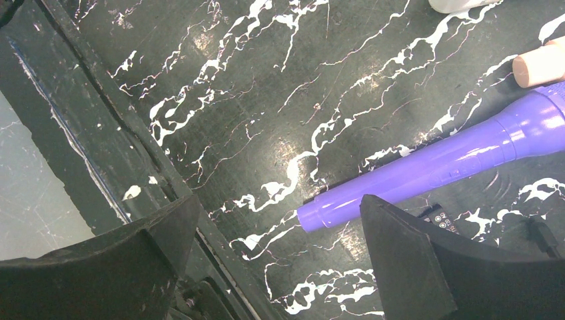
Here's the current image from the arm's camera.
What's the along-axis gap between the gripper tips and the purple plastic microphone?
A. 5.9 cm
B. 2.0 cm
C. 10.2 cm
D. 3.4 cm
A

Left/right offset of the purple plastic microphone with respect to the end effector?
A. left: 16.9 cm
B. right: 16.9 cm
B

